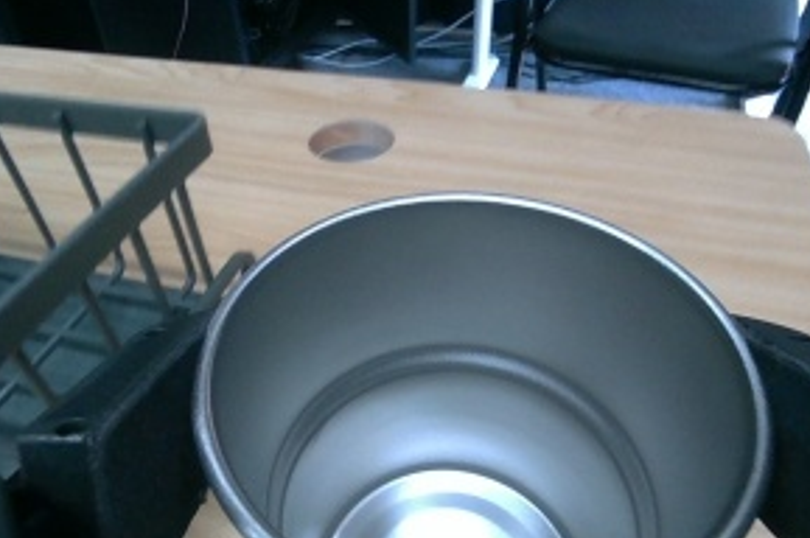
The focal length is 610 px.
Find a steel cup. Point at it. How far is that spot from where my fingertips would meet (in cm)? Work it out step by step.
Where the fingertips would meet: pixel (450, 354), depth ≈ 11.2 cm
Steel cup: pixel (483, 432), depth ≈ 13.5 cm
Forward = object depth - fingertip depth = 13.5 - 11.2 = 2.3 cm
Right of the fingertips ≈ 0.9 cm
Down from the fingertips ≈ 1.9 cm
Total distance = √(forward² + right² + down²) = √(2.3² + 0.9² + 1.9²) = 3.1 cm
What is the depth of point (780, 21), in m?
0.899
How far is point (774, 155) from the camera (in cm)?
32.8
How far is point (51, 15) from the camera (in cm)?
143.3
